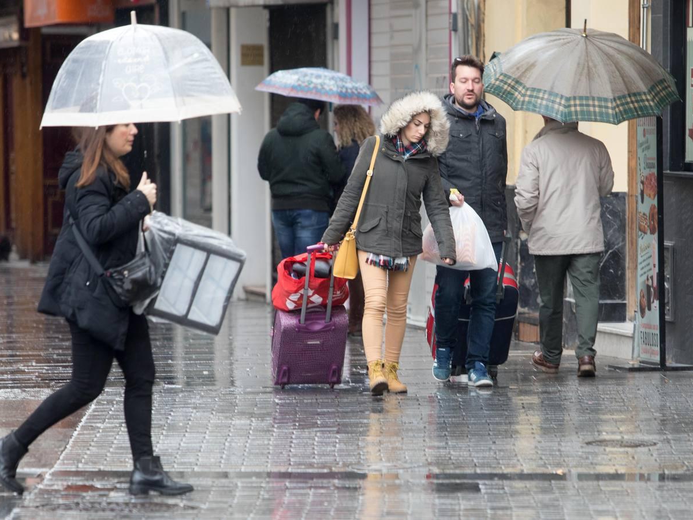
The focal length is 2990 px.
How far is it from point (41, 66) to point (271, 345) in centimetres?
2431

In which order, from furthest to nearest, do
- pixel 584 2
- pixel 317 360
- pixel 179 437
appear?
pixel 584 2
pixel 317 360
pixel 179 437

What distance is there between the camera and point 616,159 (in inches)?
849

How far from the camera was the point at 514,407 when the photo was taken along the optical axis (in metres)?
16.6

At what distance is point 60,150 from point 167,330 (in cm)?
1865

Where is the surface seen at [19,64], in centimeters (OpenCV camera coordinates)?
(-476, -285, 4354)

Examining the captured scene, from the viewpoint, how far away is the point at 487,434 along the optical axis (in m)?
15.1

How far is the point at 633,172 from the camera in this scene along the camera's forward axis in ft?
69.4

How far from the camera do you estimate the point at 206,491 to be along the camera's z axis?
12704 mm

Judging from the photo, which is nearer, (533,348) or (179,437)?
(179,437)

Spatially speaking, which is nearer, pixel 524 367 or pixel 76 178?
pixel 76 178

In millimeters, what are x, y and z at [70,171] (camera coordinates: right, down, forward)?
(-1157, -370, 12548)

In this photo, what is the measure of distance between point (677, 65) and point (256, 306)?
11.1 meters

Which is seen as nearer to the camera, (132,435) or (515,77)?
(132,435)

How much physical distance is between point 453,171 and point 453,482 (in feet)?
16.2

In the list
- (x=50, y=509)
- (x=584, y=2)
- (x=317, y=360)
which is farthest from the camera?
(x=584, y=2)

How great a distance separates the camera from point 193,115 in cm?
1281

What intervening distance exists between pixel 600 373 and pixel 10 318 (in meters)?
9.49

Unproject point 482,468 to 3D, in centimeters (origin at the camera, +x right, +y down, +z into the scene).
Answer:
(62, 94, 1354)

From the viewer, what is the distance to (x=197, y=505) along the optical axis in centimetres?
1223

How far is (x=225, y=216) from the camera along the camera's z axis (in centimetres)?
3228

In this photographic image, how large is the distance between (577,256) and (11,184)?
28.9 m

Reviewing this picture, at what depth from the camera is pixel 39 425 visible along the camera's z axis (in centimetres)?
1265
